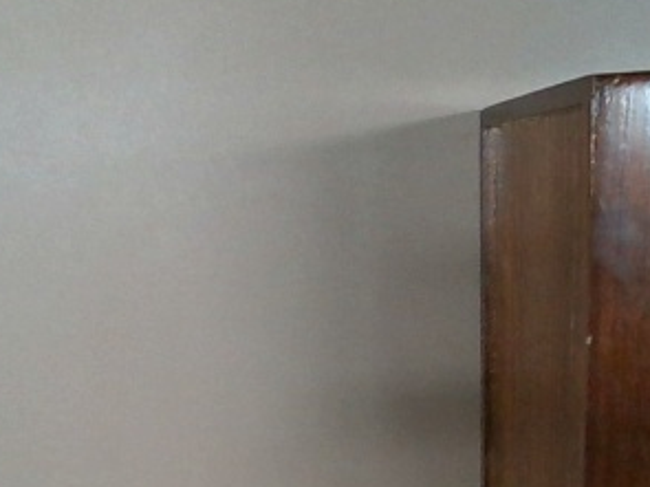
- need distance the spot at pixel (532,280) to the spot at pixel (3,291)
A: 20 cm
B: 11 cm
C: 63 cm
D: 35 cm
- D
- How far does the spot at pixel (578,219) lie from the point of view of this shot?
A: 40 cm
B: 18 cm
C: 27 cm
D: 59 cm
- A
- Compute the depth of the spot at pixel (3,291) in camera coordinates.
A: 58 cm
B: 124 cm
- A
- What distance is the spot at pixel (386,76) from the camera at?
A: 58 cm
B: 30 cm
C: 113 cm
D: 219 cm
- A
- Does the spot at pixel (532,280) or the spot at pixel (274,126) sit farther from the camera?
A: the spot at pixel (532,280)
B: the spot at pixel (274,126)
- B
- Distance of the spot at pixel (340,247) from the lens?
A: 6 cm
B: 13 cm
C: 59 cm
D: 28 cm
- C
- Can you measure the spot at pixel (613,56) to the spot at pixel (274,126)?
A: 22 cm
B: 80 cm
C: 152 cm
D: 42 cm
- A
- How far away from the viewer does the spot at pixel (613,56) sit?
A: 35 cm
B: 59 cm
- B
